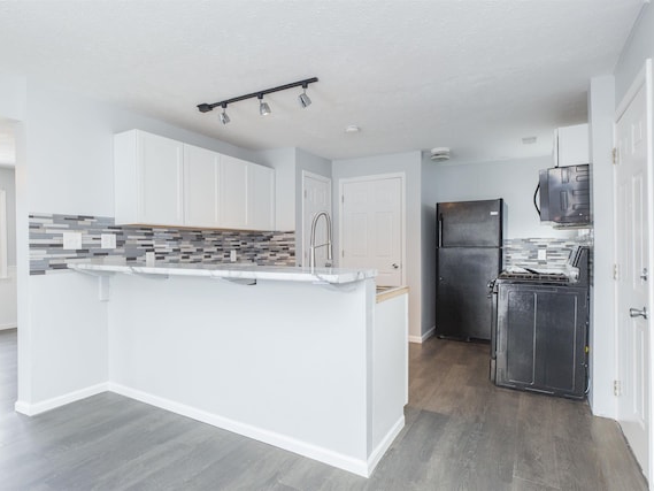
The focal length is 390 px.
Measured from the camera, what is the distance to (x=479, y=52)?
7.63ft

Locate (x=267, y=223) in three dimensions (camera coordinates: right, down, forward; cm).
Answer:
(-68, -25, 439)

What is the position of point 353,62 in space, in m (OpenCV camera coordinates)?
(0.16, -1.13, 2.41)

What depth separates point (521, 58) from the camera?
241cm

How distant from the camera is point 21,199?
2.59 metres

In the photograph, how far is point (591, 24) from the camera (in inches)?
81.5

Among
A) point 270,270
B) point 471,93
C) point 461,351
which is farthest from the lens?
point 461,351

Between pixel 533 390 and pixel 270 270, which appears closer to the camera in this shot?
pixel 270 270

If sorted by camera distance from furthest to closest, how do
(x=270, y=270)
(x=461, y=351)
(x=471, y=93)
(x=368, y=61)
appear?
(x=461, y=351) → (x=471, y=93) → (x=368, y=61) → (x=270, y=270)

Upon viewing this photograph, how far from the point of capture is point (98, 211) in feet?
9.78

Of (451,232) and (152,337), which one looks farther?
(451,232)

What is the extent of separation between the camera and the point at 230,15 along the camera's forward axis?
1.90 meters

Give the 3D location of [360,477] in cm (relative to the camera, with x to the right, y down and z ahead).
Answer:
(17, 117, 197)

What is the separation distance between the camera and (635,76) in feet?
6.90

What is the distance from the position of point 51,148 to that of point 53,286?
0.99 meters

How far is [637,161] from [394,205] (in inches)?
115

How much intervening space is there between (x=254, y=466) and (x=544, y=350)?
7.67 feet

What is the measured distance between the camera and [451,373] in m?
3.63

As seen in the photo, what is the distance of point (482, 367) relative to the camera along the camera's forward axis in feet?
12.5

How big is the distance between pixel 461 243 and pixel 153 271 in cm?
367

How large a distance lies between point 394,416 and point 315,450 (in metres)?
0.57

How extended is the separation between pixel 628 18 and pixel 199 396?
3244 millimetres
